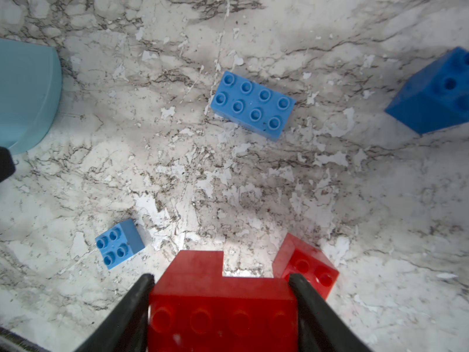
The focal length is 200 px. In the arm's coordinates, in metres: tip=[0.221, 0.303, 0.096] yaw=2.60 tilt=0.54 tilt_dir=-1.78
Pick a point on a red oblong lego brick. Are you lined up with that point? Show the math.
Red oblong lego brick: pixel (220, 304)
Going straight down, the gripper lands at: (217, 287)
Offset right in the picture: about 0.007 m
Offset up in the picture: about 0.008 m, after correcting for the viewing angle (in raw pixels, the point is below the landing spot)
Picture right, in the arm's axes = (cos(yaw), sin(yaw)) = (cos(2.60), sin(2.60)) = (-0.857, 0.516)
Picture up, in the arm's axes = (-sin(yaw), cos(yaw)) = (-0.516, -0.857)
Move = offset right * picture right + offset up * picture up = 0.007 * (-0.857, 0.516) + 0.008 * (-0.516, -0.857) = (-0.010, -0.003) m
Target = tip + move = (0.221, 0.303) + (-0.010, -0.003) = (0.211, 0.300) m
Length of the move = sqrt((-0.010)^2 + (-0.003)^2) = 0.010 m
Lined up (within 0.02 m)? 0.010 < 0.02, so yes
